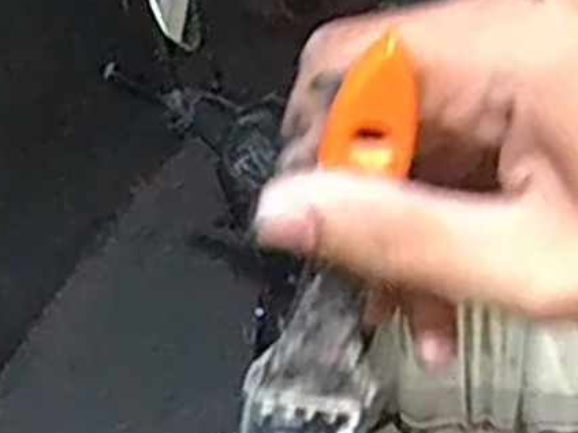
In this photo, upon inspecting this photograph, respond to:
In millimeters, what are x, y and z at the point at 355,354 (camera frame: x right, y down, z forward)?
(18, 37, 273)

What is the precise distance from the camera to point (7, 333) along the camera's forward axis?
2.480 metres

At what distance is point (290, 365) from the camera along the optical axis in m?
0.275

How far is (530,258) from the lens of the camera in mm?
227

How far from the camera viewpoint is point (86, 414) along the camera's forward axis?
2403 millimetres

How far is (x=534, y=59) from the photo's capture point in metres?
0.215

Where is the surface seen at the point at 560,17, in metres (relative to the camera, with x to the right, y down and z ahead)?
(0.055, -0.040, 0.213)

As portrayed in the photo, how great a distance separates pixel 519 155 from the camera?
229 millimetres

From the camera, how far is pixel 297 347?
0.896 feet

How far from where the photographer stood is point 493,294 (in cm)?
22.8

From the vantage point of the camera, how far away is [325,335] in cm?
27.1
